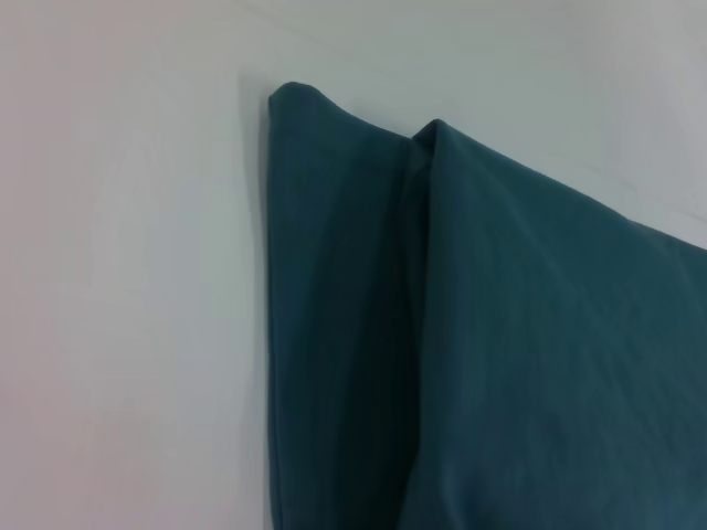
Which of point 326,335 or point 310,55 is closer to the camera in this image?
point 326,335

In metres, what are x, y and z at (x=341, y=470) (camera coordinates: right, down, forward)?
(-0.002, 0.063, 0.212)

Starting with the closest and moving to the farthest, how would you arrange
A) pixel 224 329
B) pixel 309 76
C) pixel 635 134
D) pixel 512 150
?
pixel 224 329
pixel 309 76
pixel 512 150
pixel 635 134

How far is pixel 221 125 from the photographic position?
257mm

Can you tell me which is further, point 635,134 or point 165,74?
point 635,134

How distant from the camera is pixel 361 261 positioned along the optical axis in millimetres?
247

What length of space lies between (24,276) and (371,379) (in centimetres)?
11.2

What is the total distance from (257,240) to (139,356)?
63 millimetres

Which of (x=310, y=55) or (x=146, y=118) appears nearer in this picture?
(x=146, y=118)

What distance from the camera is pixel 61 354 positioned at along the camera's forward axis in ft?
0.616

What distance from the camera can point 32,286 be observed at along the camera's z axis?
19.2cm

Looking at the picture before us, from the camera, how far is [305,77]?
0.294 meters

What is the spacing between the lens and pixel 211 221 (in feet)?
0.770

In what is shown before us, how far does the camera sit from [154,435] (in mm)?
193

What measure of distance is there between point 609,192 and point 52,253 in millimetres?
307

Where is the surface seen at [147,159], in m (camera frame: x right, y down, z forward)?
(-0.068, -0.038, 0.232)

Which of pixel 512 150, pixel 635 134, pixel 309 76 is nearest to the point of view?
pixel 309 76

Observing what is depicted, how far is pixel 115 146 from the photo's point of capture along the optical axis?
22.7 cm

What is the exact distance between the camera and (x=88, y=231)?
0.683 ft

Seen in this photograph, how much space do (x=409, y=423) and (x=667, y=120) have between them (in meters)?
0.361

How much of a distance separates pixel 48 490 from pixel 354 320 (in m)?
0.108

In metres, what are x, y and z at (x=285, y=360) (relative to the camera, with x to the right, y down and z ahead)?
(-0.020, 0.030, 0.220)

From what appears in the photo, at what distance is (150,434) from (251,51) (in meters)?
0.166
